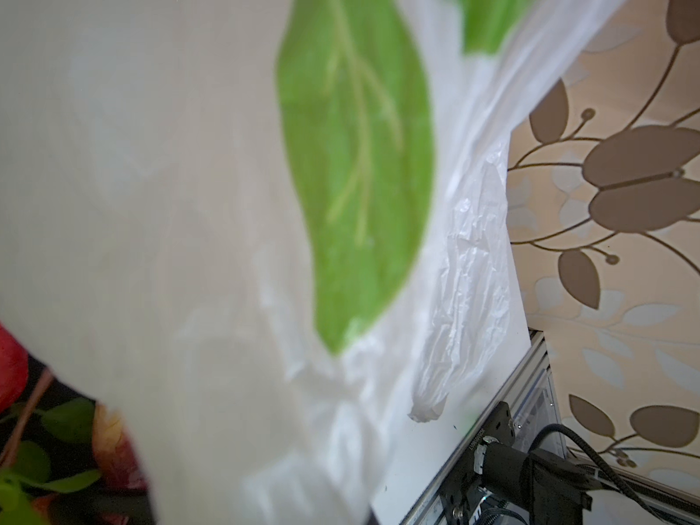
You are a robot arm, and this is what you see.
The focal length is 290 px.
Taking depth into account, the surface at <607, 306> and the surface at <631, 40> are 15.4 in apart.
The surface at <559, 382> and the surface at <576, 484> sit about 15.5 in from each other.
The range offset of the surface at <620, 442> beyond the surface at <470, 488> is 7.5 in.
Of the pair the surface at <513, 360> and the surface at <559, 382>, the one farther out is the surface at <559, 382>.
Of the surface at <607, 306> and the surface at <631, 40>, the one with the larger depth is the surface at <607, 306>.
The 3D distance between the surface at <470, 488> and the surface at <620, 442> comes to 15.9 in.
